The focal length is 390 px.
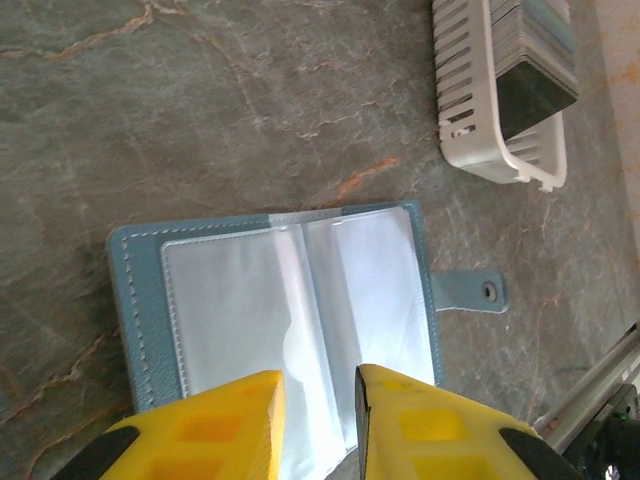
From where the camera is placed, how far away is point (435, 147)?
24.3 cm

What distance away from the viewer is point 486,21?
21.6 centimetres

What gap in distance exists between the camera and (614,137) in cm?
54.9

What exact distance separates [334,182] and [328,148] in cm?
1.6

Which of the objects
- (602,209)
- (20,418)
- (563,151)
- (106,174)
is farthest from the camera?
(602,209)

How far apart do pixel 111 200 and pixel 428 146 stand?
18.2 centimetres

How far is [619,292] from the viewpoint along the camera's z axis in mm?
470

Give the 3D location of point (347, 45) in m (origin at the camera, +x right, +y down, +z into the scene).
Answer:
(0.017, -0.100, 0.201)

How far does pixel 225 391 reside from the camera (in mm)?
78

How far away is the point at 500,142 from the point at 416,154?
4.5 cm

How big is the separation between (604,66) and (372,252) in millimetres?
604

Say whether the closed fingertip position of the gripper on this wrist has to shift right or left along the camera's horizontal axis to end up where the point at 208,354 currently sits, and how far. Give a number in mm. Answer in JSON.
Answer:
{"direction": "left", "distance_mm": 35}

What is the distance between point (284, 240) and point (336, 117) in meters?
0.08

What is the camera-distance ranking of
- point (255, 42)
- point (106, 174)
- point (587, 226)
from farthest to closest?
1. point (587, 226)
2. point (255, 42)
3. point (106, 174)

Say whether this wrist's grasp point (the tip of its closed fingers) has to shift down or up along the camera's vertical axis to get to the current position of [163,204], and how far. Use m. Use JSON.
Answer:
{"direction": "up", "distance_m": 0.047}

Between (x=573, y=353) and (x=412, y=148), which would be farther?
(x=573, y=353)

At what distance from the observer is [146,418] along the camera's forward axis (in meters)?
0.07

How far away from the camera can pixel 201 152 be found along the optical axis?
0.465 ft

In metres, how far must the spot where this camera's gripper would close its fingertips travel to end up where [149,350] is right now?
0.05

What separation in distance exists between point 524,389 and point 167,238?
27.6 cm

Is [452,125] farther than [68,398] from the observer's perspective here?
Yes

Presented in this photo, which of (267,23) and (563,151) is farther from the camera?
(563,151)

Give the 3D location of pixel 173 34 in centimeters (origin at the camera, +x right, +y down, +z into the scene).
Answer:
(-5.1, -7.4, 14.0)

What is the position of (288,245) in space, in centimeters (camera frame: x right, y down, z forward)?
(-1.0, 0.2, 14.8)

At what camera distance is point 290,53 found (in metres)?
0.17

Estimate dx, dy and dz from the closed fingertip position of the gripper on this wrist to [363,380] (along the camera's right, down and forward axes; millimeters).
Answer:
(9, -6, -13)

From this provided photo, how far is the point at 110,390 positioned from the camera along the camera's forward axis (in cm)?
11.4
